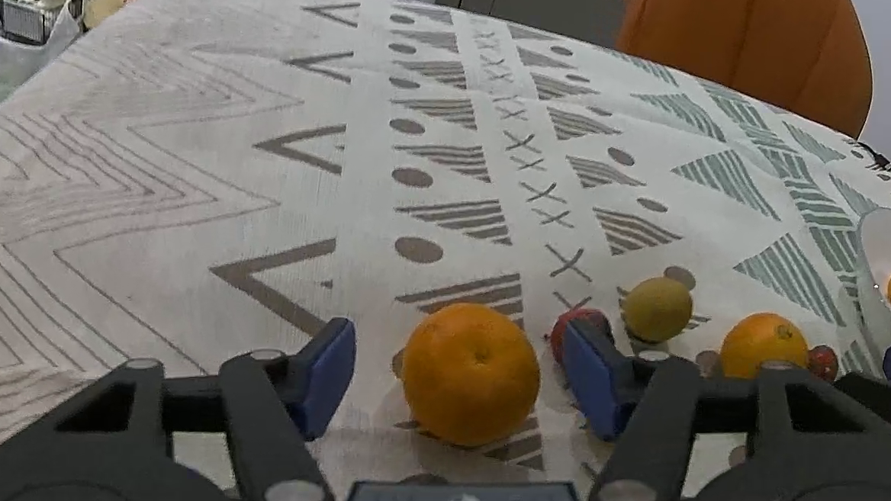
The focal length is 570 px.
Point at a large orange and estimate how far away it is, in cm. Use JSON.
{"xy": [471, 372], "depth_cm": 15.2}
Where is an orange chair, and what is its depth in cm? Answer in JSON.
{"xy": [746, 21], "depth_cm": 72.1}
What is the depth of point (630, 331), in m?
0.219
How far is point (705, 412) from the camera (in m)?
0.089
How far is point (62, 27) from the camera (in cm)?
115.6
